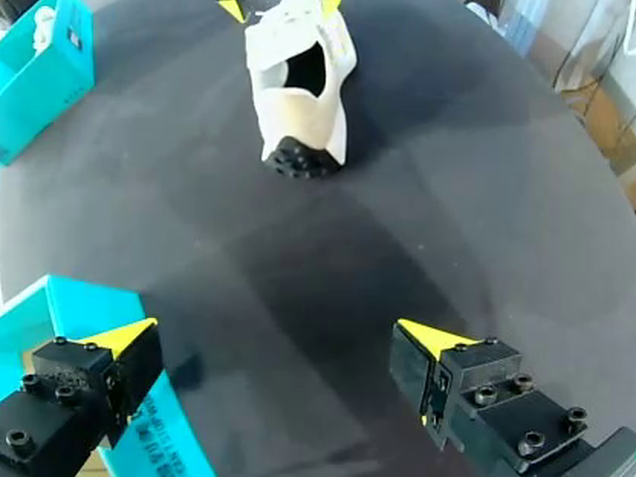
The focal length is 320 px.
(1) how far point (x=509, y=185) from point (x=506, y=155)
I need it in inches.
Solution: about 1.6 in
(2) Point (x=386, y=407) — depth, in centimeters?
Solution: about 29.6 cm
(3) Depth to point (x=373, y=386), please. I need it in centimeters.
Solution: about 30.3 cm
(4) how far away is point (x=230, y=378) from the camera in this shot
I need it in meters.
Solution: about 0.317 m
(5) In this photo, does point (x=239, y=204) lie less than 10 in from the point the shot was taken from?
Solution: no
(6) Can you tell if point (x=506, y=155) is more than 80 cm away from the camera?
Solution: no
